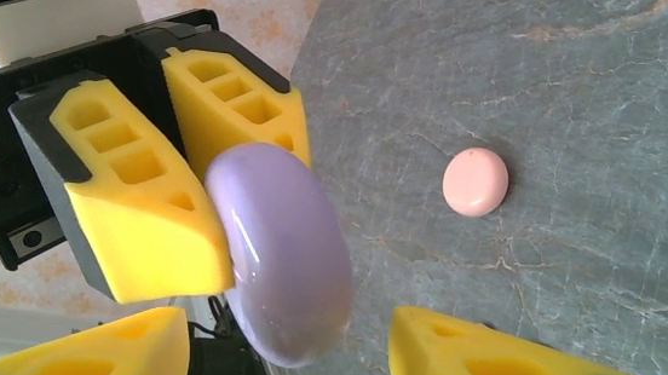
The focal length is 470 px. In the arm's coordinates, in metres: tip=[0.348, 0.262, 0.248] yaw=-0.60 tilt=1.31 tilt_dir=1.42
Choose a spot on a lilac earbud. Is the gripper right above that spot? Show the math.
Lilac earbud: at (291, 295)
Going straight down, the gripper lands at: (288, 327)
Error right in the image ~ 0.007 m
Error up in the image ~ 0.004 m
Image right, in the arm's axes = (cos(yaw), sin(yaw)) = (cos(-0.60), sin(-0.60)) = (0.825, -0.565)
Image up, in the arm's axes = (-sin(yaw), cos(yaw)) = (0.565, 0.825)
Move = error right * image right + error up * image up = 0.007 * (0.825, -0.565) + 0.004 * (0.565, 0.825) = (0.008, -0.001) m
Goal = tip + move = (0.348, 0.262) + (0.008, -0.001) = (0.356, 0.261) m
Length of the move = sqrt(0.008**2 + (-0.001)**2) = 0.008 m
Lined up (within 0.02 m)? 0.008 < 0.02, so yes
